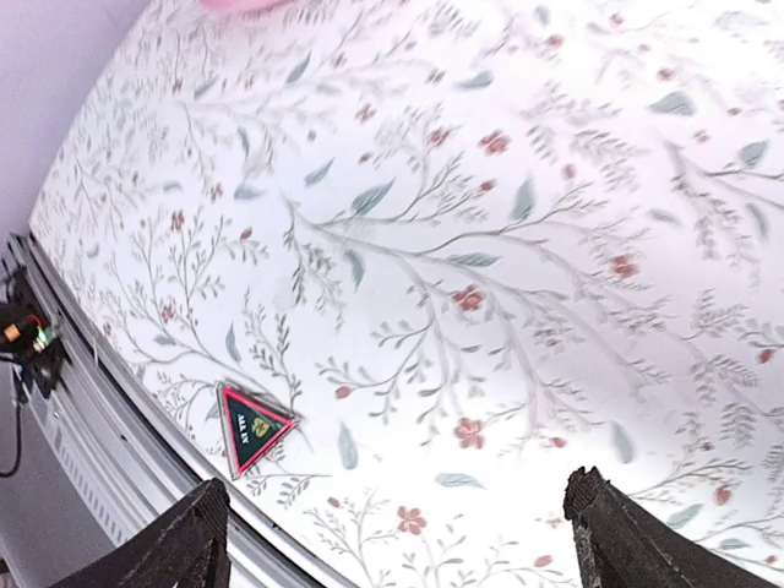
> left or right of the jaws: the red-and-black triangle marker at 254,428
left
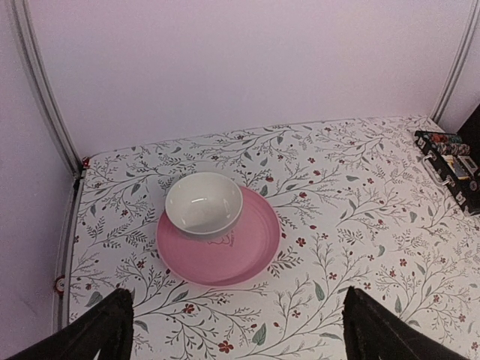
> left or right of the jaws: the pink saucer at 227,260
left
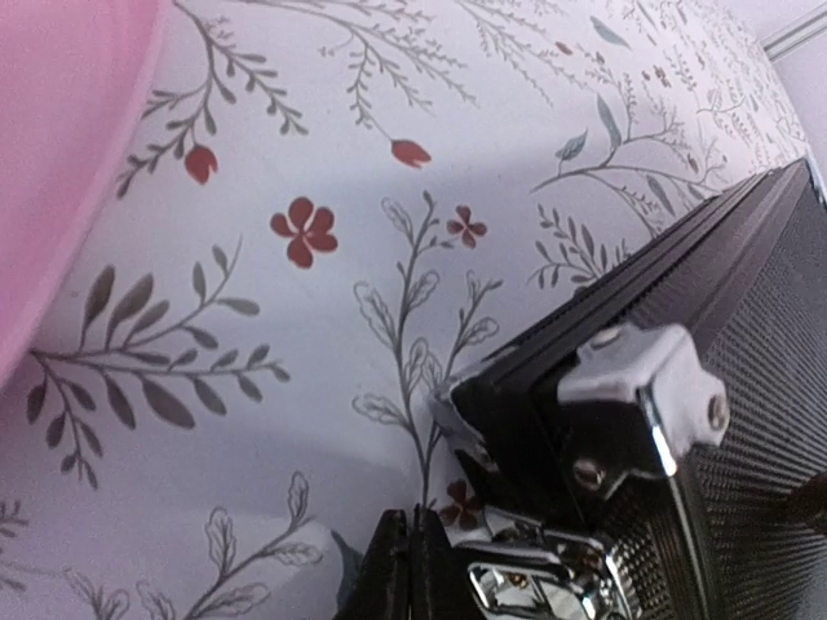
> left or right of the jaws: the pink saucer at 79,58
left
